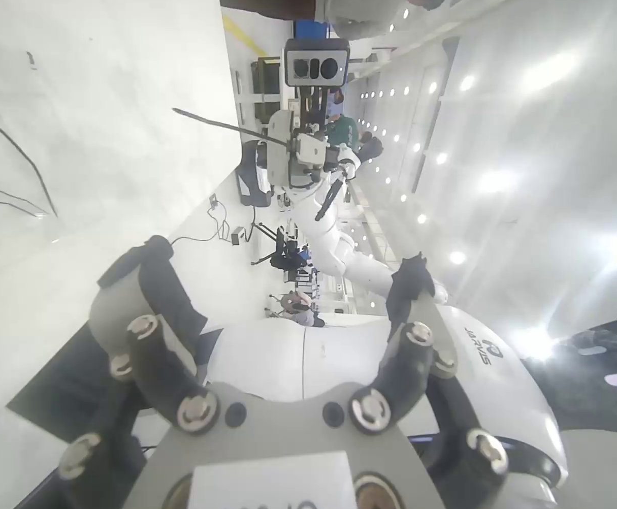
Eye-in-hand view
Question: Is the spot at column 70, row 293 more remote from the camera than the spot at column 373, row 96?
Answer: No

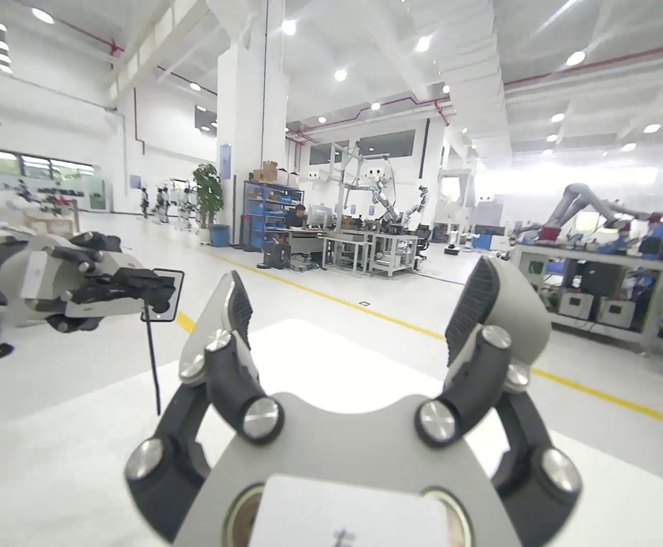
Question: Is the spot at column 481, row 29 more remote from the camera than the spot at column 86, row 48?
Answer: No

